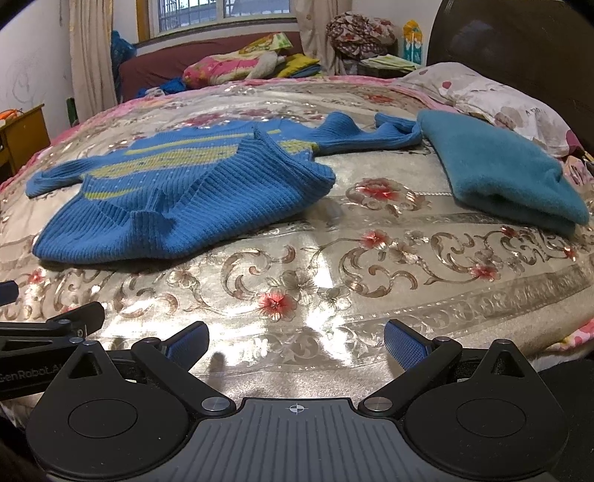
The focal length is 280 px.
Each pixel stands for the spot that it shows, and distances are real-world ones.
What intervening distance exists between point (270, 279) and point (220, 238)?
0.199 ft

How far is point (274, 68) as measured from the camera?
1549mm

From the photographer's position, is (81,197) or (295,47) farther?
(295,47)

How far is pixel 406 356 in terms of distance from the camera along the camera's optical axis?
10.4cm

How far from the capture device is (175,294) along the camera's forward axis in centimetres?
19.4

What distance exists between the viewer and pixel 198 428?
47 millimetres

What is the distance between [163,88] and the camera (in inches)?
64.23

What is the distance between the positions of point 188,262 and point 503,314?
261 millimetres

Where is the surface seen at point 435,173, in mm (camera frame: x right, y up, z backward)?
(194, 116, -345)

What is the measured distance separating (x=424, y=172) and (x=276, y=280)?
10.61 inches

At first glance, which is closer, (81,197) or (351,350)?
(351,350)

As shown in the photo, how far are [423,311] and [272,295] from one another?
10.9 cm

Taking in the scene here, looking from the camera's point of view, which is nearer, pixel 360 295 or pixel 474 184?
pixel 360 295

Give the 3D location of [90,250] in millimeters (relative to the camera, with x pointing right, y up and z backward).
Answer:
(-197, 5, -209)

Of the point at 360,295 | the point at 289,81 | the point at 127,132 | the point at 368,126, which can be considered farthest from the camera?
the point at 289,81

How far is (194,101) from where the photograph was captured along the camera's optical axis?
2.520 ft

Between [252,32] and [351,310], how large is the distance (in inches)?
97.03

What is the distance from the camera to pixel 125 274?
8.16 inches

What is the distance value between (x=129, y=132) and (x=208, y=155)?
409mm

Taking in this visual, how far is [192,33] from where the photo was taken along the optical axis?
1.67m

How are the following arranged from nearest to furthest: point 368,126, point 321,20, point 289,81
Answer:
point 368,126 < point 289,81 < point 321,20

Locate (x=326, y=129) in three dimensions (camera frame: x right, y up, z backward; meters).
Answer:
(0.043, 0.186, -0.378)

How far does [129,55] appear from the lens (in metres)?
1.63
